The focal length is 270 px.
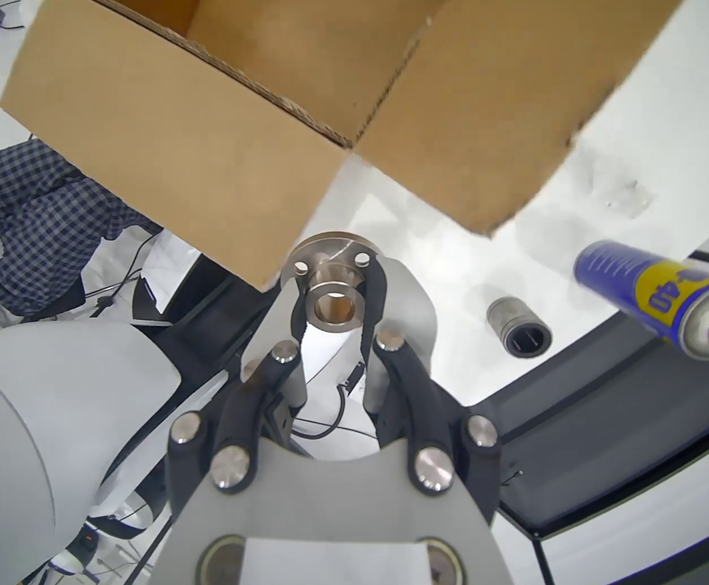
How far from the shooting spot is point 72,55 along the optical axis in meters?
0.172

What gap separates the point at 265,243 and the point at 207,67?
135 mm

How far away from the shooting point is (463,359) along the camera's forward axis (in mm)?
408

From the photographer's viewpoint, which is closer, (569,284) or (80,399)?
(80,399)

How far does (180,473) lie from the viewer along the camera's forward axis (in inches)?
2.41

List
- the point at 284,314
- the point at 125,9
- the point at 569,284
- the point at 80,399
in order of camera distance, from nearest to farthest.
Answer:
the point at 284,314, the point at 125,9, the point at 80,399, the point at 569,284

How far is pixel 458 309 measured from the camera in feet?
1.252

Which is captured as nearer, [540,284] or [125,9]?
[125,9]

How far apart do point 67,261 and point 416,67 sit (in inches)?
32.79

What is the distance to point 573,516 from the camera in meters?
0.710

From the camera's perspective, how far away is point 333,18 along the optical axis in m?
0.274

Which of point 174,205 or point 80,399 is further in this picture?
point 80,399

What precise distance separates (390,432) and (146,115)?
0.261m

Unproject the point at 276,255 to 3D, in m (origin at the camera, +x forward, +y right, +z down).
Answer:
(0.206, -0.061, -0.029)

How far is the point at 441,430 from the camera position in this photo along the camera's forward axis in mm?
68

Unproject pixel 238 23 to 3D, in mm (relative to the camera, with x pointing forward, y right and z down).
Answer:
(287, -140, -326)

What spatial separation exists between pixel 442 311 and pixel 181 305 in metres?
0.717

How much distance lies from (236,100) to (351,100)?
17.3cm

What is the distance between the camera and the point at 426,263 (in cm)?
36.7

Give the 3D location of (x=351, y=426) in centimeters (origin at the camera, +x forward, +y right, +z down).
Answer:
(124.6, -2.2, 61.3)

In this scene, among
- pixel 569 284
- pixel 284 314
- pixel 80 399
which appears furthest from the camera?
pixel 569 284

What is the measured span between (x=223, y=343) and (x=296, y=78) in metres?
0.646

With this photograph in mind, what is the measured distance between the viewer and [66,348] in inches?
10.68
